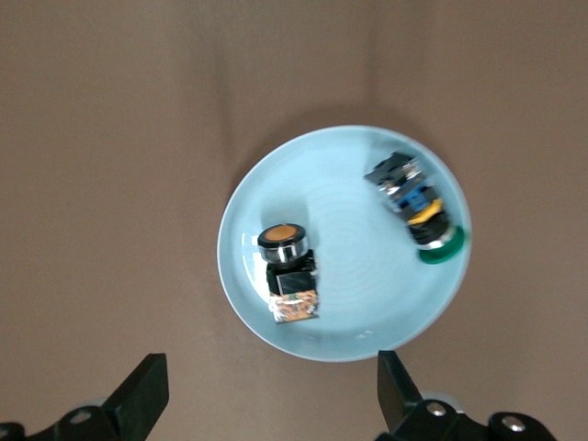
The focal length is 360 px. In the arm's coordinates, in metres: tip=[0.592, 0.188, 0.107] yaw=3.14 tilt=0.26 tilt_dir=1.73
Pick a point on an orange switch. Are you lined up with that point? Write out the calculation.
Orange switch: pixel (286, 271)
Where the gripper would land: (276, 269)
Offset right in the image: about 0.007 m
Offset up in the image: about -0.002 m
Image right, in the arm's axes = (cos(yaw), sin(yaw)) = (cos(3.14), sin(3.14)) = (-1.000, 0.002)
Image up, in the arm's axes = (-sin(yaw), cos(yaw)) = (-0.002, -1.000)
Move = offset right * image right + offset up * image up = 0.007 * (-1.000, 0.002) + (-0.002) * (-0.002, -1.000) = (-0.007, 0.002) m
Target = tip + move = (0.592, 0.188) + (-0.007, 0.002) = (0.585, 0.190) m
Distance to move = sqrt((-0.007)^2 + 0.002^2) = 0.007 m
Lined up (within 0.02 m)? 0.007 < 0.02, so yes
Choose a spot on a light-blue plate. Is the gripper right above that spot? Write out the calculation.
Light-blue plate: pixel (357, 265)
Where the gripper would land: (276, 269)
Offset right in the image: about 0.064 m
Offset up in the image: about -0.015 m
Image right, in the arm's axes = (cos(yaw), sin(yaw)) = (cos(3.14), sin(3.14)) = (-1.000, 0.002)
Image up, in the arm's axes = (-sin(yaw), cos(yaw)) = (-0.002, -1.000)
Move = offset right * image right + offset up * image up = 0.064 * (-1.000, 0.002) + (-0.015) * (-0.002, -1.000) = (-0.064, 0.015) m
Target = tip + move = (0.592, 0.188) + (-0.064, 0.015) = (0.528, 0.203) m
Distance to move = sqrt((-0.064)^2 + 0.015^2) = 0.066 m
Lined up (within 0.02 m)? 0.066 >= 0.02, so no
